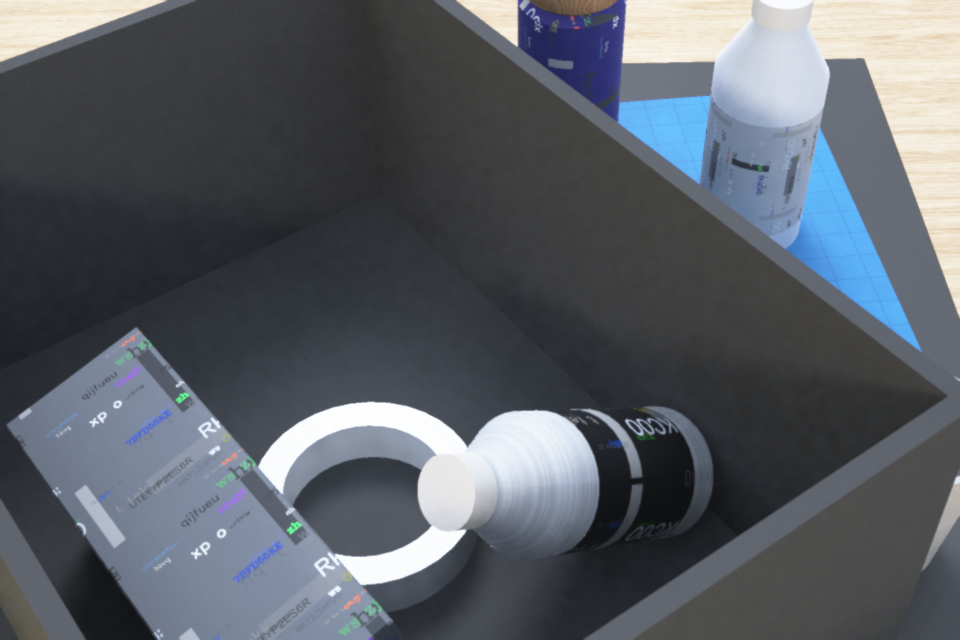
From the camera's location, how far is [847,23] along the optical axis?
2.09 metres

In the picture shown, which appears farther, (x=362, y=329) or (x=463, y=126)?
(x=362, y=329)

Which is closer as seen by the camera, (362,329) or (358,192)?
(362,329)

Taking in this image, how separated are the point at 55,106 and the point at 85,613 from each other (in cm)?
23.5

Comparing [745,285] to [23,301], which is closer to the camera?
[745,285]

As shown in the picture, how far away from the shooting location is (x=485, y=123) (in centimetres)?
67.1

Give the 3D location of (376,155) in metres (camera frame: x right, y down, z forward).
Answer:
(-0.059, -0.094, 0.795)

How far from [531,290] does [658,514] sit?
0.524ft

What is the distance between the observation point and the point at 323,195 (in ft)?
2.60

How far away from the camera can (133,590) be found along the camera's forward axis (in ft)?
1.70

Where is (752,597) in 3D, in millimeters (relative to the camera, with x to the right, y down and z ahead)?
(89, 91, 454)

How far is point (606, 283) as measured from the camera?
0.64m

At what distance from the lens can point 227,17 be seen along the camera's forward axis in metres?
0.68

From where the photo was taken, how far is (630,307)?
633 millimetres

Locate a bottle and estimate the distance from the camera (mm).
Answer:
[766, 118], 712 mm

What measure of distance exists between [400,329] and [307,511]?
0.13m

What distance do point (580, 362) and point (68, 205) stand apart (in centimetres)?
26.7

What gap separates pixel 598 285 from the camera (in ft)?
2.13
